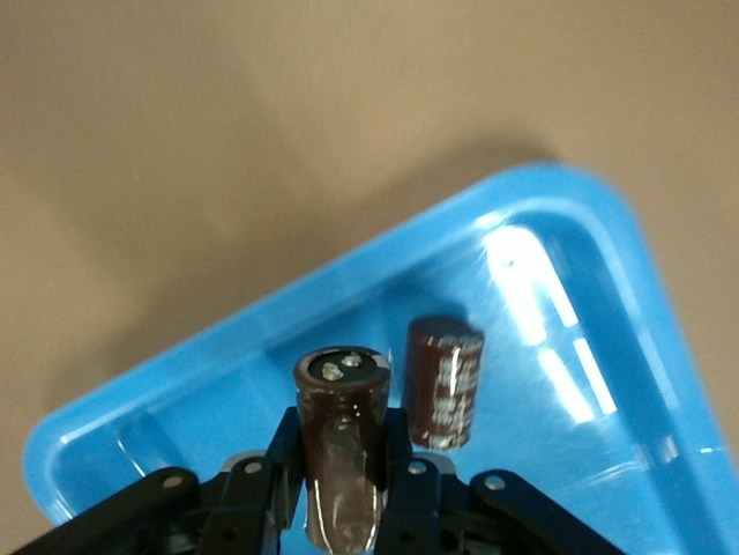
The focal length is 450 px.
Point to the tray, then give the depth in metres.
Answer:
[554,231], 0.161 metres

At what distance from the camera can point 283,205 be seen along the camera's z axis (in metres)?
0.18

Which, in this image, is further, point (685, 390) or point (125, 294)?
point (125, 294)

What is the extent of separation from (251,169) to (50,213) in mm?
89

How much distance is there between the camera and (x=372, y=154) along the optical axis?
172 millimetres

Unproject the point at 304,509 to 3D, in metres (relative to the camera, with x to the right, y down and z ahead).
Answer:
(-0.033, 0.110, 0.216)

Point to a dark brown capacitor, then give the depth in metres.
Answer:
[343, 399], 0.125 metres

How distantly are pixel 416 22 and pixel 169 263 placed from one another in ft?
0.44

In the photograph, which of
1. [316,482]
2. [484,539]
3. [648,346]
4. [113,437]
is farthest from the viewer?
[113,437]

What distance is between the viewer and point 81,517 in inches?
3.84

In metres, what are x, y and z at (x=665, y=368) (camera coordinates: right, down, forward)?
(0.102, 0.030, 0.154)

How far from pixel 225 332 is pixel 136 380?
0.04 meters

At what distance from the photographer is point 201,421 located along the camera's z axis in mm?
207

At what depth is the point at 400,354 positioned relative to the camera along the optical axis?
0.630 feet

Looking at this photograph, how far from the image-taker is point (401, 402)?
0.19 meters

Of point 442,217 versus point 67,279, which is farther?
point 67,279

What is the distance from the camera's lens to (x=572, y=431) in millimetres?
198

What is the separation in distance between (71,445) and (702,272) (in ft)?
0.86

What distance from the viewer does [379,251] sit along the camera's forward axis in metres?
0.15
